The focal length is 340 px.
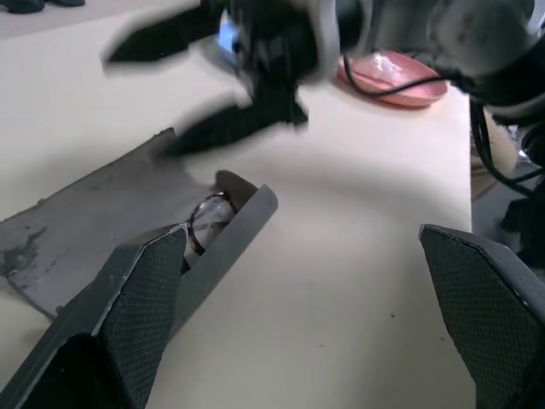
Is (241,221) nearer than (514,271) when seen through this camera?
No

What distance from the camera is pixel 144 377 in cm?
7.0

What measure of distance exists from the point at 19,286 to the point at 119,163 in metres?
0.11

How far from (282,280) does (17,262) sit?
172mm

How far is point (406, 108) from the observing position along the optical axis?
518 millimetres

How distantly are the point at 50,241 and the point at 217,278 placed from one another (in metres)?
0.12

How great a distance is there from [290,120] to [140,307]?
15.1 centimetres

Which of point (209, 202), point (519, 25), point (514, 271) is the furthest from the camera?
point (209, 202)

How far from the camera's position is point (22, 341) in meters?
0.18

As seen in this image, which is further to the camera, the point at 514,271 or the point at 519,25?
the point at 519,25

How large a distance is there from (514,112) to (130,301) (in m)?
0.28

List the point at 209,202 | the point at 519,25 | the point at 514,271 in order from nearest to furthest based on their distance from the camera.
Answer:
the point at 514,271
the point at 519,25
the point at 209,202

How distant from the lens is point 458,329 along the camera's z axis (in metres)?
0.08

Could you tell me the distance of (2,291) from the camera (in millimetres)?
195

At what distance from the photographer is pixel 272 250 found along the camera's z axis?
0.865ft

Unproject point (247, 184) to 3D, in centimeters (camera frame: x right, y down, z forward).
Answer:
(-2.2, -1.7, 27.4)

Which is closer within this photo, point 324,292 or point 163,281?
point 163,281

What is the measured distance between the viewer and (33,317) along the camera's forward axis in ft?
0.62

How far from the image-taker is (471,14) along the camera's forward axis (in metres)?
0.20

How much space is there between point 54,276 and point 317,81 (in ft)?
0.67

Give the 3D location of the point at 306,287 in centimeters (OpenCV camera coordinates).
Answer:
(2.3, 6.0, 24.5)

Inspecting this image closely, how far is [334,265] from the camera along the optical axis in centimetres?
26.5

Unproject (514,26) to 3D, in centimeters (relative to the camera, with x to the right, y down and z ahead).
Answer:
(14.2, -10.6, 19.8)
